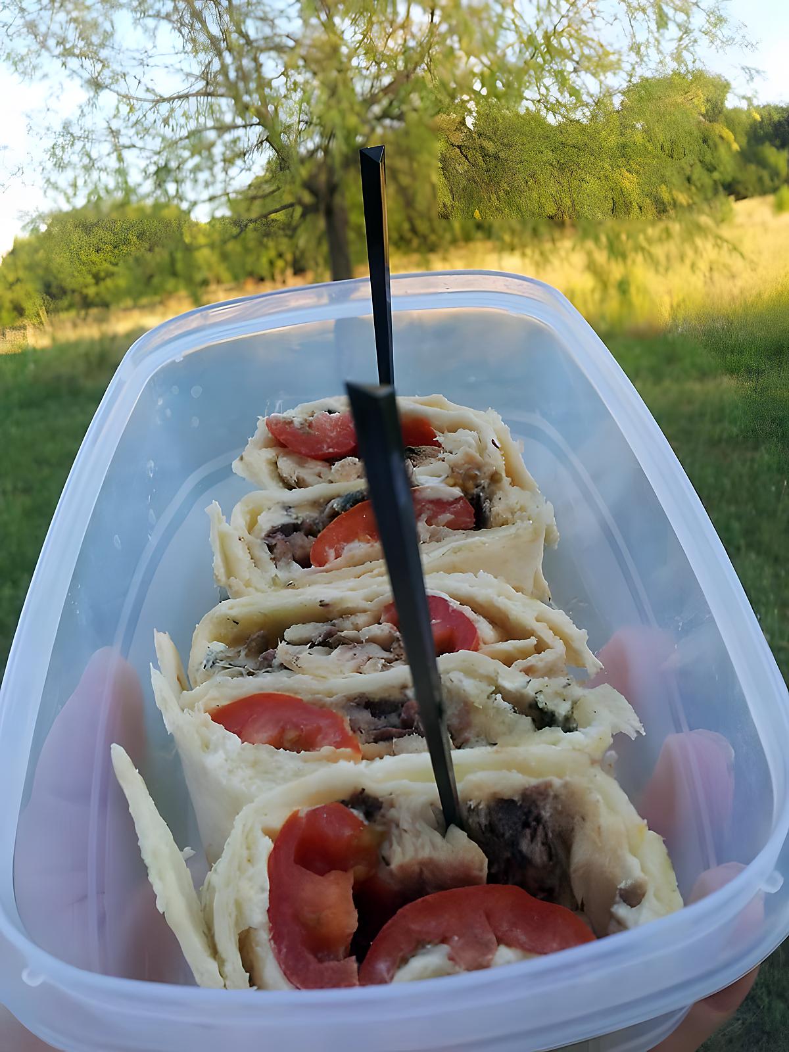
How far away does the red tomato slice seen at (473, 928) sit from the point where this was shot? No need to be exact.
24 centimetres
how long is the wrap roll seen at (415, 859)
No need to be exact.
9 centimetres
Is the black plastic skewer seen at (406, 569) or the wrap roll seen at (415, 859) the nearer one?
the black plastic skewer
